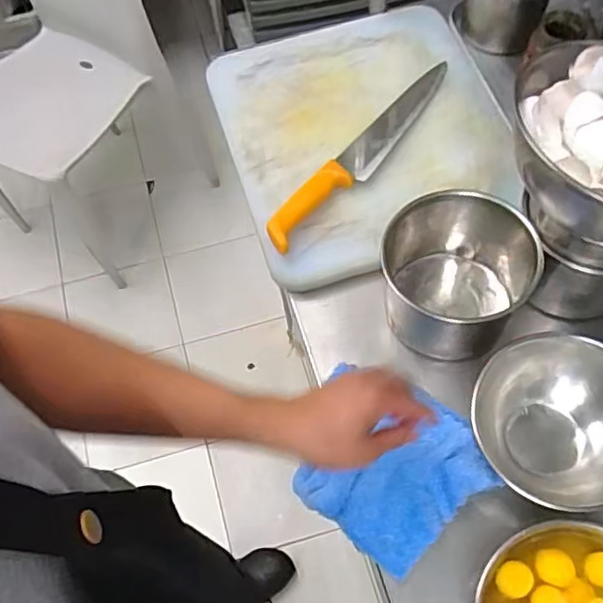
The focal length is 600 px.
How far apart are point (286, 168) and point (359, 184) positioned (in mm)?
95

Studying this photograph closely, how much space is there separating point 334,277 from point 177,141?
139.8cm

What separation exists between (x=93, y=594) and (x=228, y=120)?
667 millimetres

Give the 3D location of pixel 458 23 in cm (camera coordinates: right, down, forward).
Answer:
(23.1, -39.1, 91.9)

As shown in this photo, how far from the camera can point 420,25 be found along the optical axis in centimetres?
86.9

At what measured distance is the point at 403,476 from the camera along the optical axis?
55.9cm

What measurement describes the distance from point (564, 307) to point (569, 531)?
0.253 metres

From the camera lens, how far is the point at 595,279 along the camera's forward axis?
0.604m

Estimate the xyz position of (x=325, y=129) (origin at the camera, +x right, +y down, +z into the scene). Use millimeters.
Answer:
(34, -213, 806)

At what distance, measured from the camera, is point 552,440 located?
0.589m

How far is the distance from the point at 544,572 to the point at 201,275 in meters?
1.458

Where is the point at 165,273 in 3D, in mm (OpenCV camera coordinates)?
(-393, -64, 1795)

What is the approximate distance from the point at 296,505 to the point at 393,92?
911mm

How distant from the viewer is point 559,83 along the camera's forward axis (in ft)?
1.938

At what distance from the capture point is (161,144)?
6.558 feet

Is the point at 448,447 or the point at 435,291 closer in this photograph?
the point at 448,447

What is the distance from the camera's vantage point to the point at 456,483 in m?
0.552

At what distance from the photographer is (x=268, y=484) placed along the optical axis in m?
1.344

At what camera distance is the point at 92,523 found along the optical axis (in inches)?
10.39
